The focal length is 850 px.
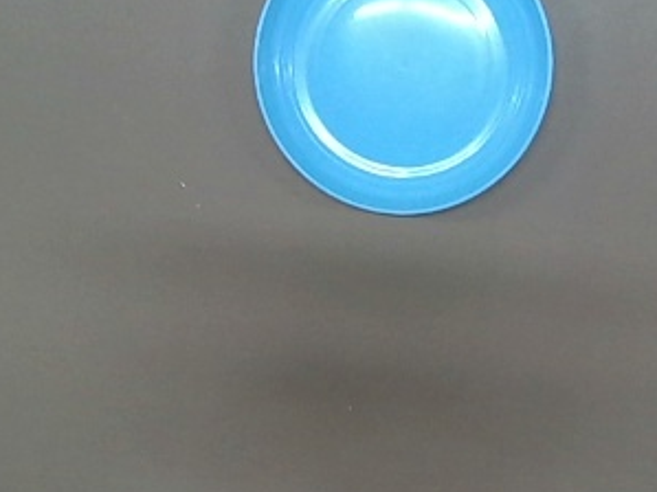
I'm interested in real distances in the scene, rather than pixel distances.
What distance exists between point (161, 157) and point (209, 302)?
109 millimetres

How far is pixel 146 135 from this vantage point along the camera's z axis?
0.608m

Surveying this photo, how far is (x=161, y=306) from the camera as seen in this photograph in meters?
0.632

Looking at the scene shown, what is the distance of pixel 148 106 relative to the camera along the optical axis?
0.603 meters

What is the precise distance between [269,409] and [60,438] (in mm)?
162

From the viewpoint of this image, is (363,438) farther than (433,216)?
Yes

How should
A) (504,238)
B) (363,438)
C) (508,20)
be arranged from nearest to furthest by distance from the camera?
(508,20) < (504,238) < (363,438)

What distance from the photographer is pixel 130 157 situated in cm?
61.2

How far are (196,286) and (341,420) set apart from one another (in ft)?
0.472

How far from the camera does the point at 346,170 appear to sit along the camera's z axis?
1.909 ft

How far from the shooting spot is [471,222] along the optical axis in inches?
23.25

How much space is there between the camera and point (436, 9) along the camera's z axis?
557mm

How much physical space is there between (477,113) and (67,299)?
32.6 cm

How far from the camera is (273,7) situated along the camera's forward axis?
21.90 inches

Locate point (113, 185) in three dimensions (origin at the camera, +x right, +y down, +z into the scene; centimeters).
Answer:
(-15.1, -4.3, 61.8)

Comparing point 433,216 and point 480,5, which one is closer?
point 480,5

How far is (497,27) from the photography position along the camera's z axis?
1.813 ft

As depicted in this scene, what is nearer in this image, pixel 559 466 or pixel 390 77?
pixel 390 77

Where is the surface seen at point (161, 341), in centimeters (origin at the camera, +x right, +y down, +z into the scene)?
(-12.0, 6.9, 63.8)

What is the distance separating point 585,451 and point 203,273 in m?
0.306

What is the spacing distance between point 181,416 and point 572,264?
0.307 metres

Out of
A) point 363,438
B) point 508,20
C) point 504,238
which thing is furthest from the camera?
point 363,438

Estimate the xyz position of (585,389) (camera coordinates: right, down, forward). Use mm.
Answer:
(186, 104, 603)
